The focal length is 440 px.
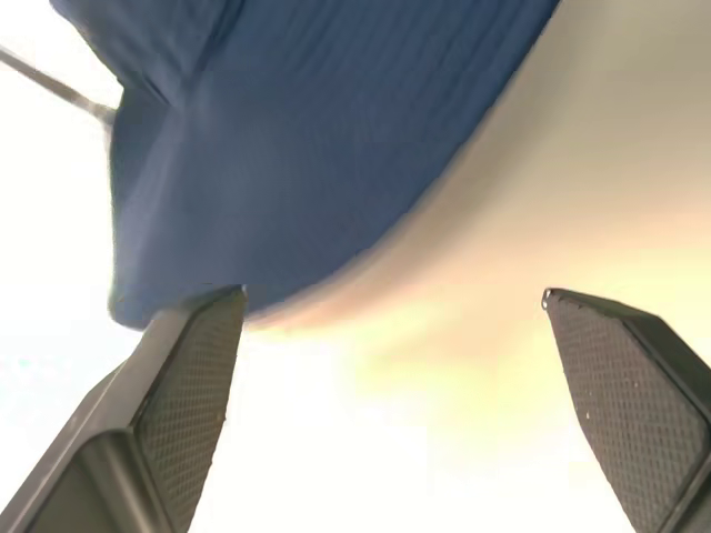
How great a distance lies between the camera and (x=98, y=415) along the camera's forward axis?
0.06 metres

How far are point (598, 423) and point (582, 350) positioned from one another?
14 millimetres

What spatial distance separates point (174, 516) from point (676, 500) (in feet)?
0.24

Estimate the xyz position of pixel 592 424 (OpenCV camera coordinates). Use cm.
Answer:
(4.6, 3.0, 8.3)

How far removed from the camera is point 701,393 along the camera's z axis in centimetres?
6.0

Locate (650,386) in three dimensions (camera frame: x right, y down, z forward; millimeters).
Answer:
(46, 18, 67)

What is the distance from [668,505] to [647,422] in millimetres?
12

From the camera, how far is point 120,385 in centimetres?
6.2

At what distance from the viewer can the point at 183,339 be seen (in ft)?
0.23

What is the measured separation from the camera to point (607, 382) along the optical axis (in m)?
0.08

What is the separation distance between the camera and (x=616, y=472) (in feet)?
0.25

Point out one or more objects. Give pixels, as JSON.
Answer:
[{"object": "blue brim", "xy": [311, 144]}]

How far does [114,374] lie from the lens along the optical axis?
66 millimetres

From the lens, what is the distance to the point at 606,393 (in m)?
0.08
